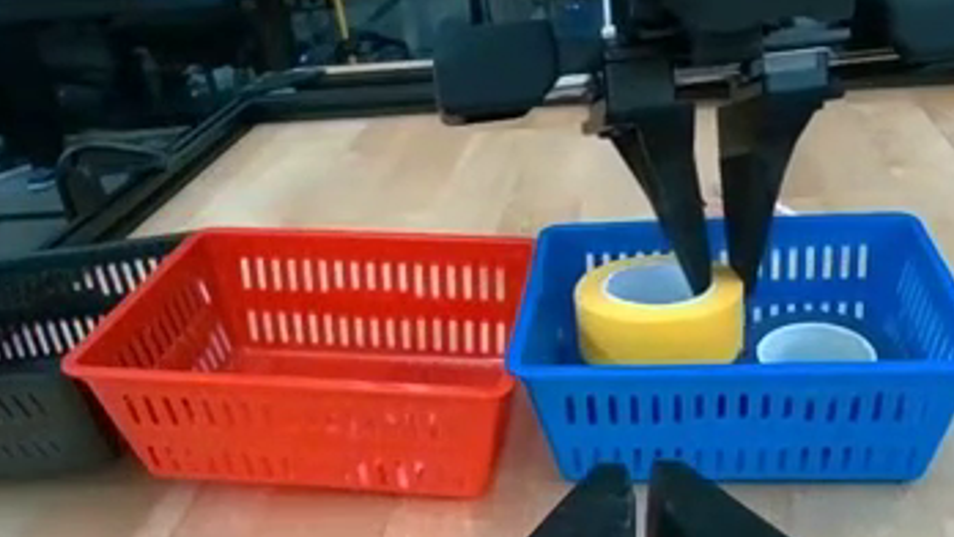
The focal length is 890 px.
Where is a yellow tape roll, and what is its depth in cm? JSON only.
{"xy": [648, 324], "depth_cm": 32.3}
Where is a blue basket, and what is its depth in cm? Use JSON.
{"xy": [757, 420], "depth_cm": 29.3}
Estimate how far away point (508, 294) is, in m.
0.383
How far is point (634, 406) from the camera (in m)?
0.293
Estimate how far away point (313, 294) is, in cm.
39.2
